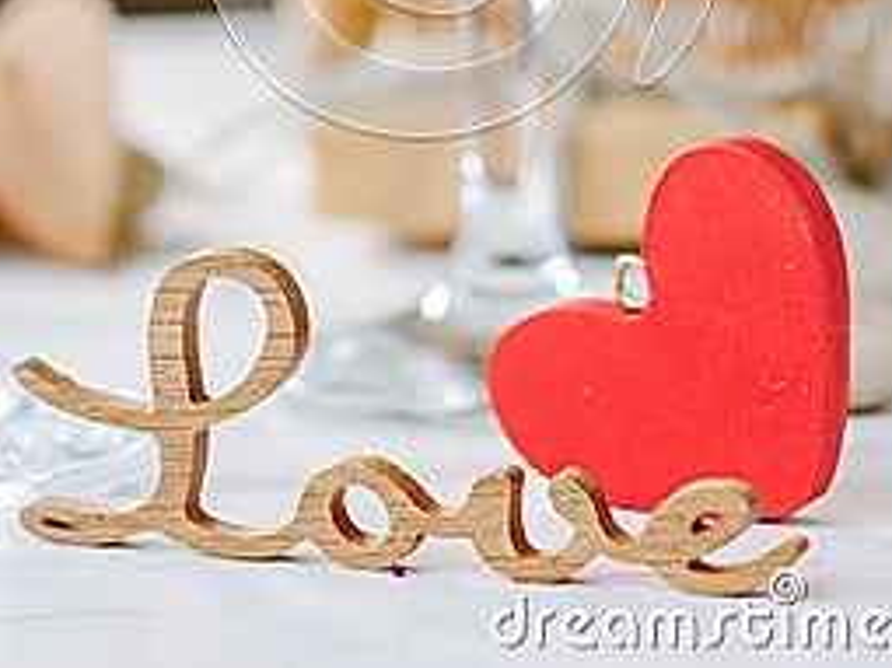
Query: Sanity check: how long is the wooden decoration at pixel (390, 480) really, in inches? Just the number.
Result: 4.4
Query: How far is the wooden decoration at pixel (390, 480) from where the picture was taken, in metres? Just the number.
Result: 0.678
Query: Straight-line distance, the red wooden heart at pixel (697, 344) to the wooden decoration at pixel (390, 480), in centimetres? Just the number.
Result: 5.1
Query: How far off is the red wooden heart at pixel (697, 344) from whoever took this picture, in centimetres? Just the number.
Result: 69.9
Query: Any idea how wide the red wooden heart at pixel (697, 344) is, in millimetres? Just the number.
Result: 55
